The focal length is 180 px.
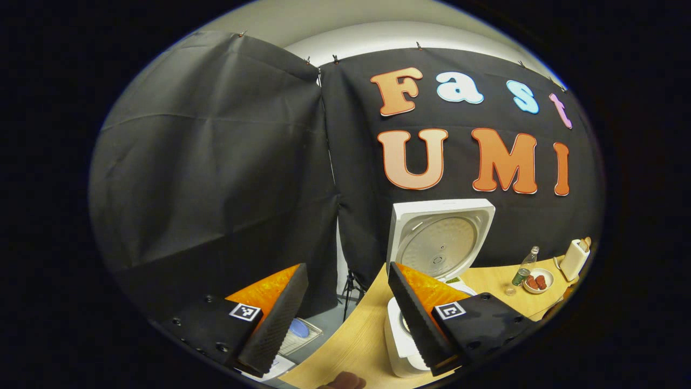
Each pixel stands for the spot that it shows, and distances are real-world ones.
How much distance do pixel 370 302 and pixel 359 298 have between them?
0.880 m

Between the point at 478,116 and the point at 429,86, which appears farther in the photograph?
the point at 429,86

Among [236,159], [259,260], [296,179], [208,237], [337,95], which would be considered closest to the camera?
[208,237]

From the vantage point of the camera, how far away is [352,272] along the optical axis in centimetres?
109.5

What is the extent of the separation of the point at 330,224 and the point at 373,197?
0.296 meters

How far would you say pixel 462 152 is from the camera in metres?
0.585

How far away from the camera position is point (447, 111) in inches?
22.99

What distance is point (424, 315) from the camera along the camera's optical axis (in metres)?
0.063

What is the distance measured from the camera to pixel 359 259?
1.043m

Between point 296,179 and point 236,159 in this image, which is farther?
point 296,179

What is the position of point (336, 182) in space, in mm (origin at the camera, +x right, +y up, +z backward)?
(-46, 91, -983)

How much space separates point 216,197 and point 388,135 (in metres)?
0.777

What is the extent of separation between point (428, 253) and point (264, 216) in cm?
53.5

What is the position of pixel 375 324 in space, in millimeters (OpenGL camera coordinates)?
(93, -438, -378)

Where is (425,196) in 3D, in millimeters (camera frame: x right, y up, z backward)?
(371, 0, -734)

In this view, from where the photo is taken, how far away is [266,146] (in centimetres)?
56.4

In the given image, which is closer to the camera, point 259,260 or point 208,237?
point 208,237

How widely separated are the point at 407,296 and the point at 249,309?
0.310 feet

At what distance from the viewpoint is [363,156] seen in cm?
90.0

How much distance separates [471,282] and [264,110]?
113.1cm

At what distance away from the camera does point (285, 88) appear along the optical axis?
25.78 inches

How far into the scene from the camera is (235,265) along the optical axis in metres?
0.446

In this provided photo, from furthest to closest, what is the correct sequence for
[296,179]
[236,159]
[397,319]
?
[296,179]
[236,159]
[397,319]
